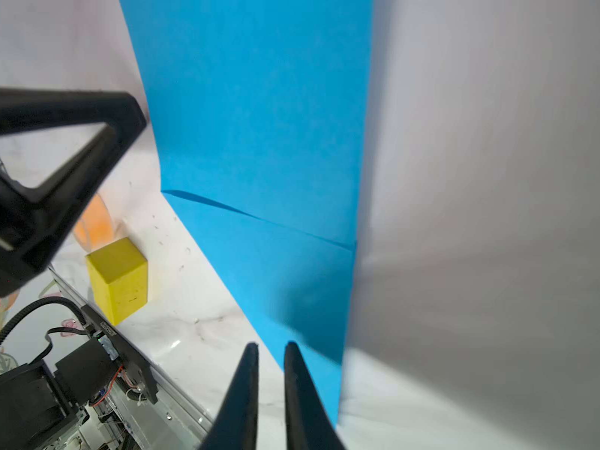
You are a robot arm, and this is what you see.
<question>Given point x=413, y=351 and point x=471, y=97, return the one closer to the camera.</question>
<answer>Point x=471, y=97</answer>
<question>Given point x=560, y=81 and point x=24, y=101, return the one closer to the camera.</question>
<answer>Point x=560, y=81</answer>
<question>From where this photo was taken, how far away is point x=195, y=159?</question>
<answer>9.7 centimeters</answer>
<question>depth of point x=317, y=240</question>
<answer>8.5 centimeters</answer>
